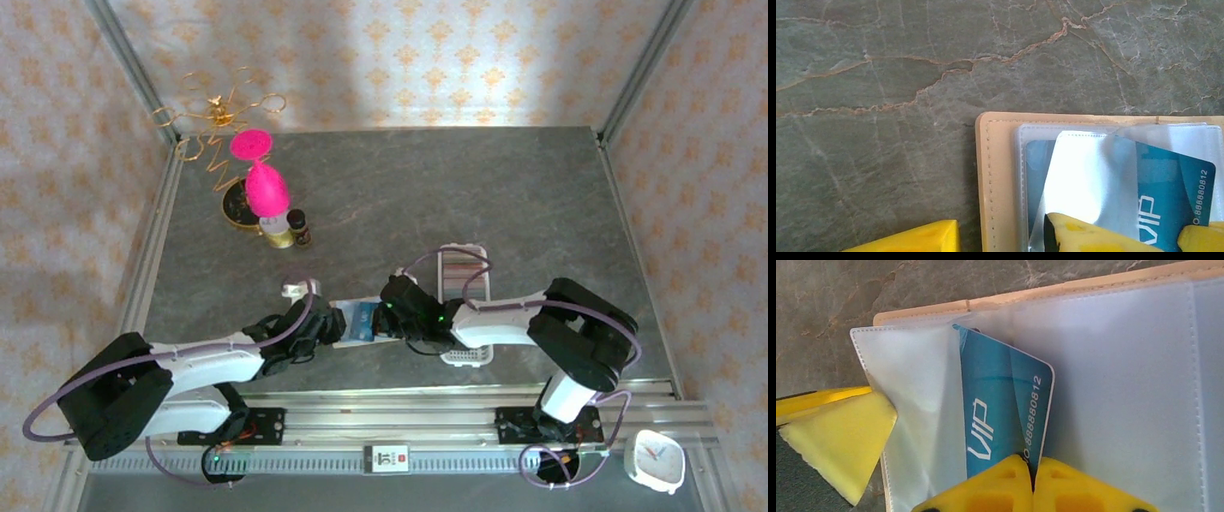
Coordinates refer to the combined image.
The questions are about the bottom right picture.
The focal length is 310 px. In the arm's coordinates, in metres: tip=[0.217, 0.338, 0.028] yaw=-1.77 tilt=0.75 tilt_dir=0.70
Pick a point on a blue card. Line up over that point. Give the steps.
Blue card: pixel (1004, 408)
Where the gripper would land: (1059, 462)
Gap right in the picture ≈ -0.012 m
Gap up in the picture ≈ 0.018 m
Picture right, in the arm's axes = (cos(yaw), sin(yaw)) = (cos(-1.77), sin(-1.77)) = (-0.198, -0.980)
Picture up, in the arm's axes = (-sin(yaw), cos(yaw)) = (0.980, -0.198)
Move = gap right × picture right + gap up × picture up = -0.012 × (-0.198, -0.980) + 0.018 × (0.980, -0.198) = (0.020, 0.008) m
New position = tip + move = (0.217, 0.338) + (0.020, 0.008) = (0.237, 0.346) m
Length of the move = √(0.020² + 0.008²) = 0.022 m
Lined up already (within 0.02 m)? 0.022 ≥ 0.02, so no
